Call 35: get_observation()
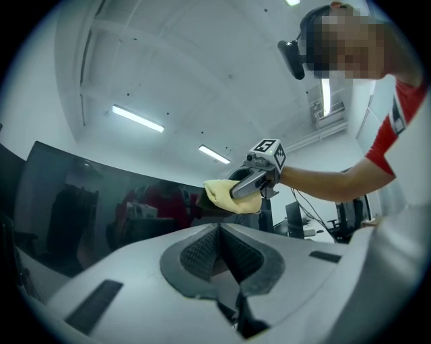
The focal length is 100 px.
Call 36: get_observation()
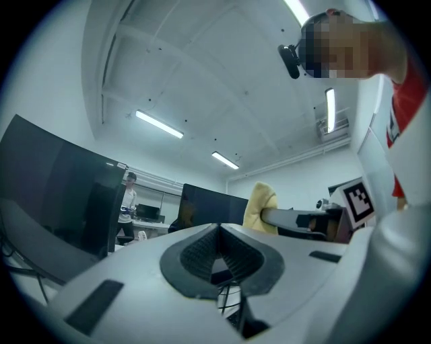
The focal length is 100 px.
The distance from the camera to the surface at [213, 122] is 2.7 m.
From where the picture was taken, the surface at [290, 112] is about 2.1 m away.
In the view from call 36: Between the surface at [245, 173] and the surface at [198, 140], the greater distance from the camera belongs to the surface at [245, 173].
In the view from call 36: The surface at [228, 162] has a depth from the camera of 3.3 m.
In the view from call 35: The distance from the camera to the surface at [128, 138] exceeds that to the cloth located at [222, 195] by 2.4 m.
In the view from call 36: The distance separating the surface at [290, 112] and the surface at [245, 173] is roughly 2.7 m.
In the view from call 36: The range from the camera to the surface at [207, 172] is 4.5 m.
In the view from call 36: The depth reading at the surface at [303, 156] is 2.6 m.
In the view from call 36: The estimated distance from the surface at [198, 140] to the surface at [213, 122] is 0.9 m.
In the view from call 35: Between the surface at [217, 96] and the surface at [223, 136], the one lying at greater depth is the surface at [223, 136].
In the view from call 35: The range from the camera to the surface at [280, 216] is 2.5 m.
